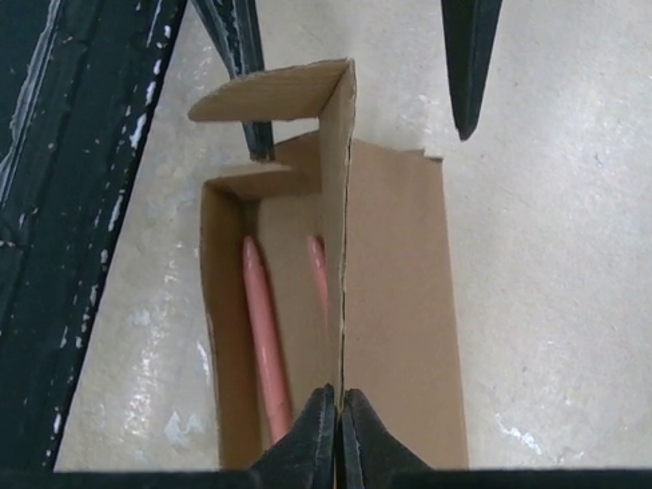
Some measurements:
**Work out how far the spot at pixel (647, 319) is from the camera's viewpoint. Measure in cm. Leave out the unit.**
29.6

**Could you estimate how far the spot at pixel (414, 404) is from the camera, in cm? Leave out the unit.**
29.1

**What's the spatial distance between the spot at pixel (635, 87) and the spot at pixel (182, 378), in cm? Leave out the unit.**
28.8

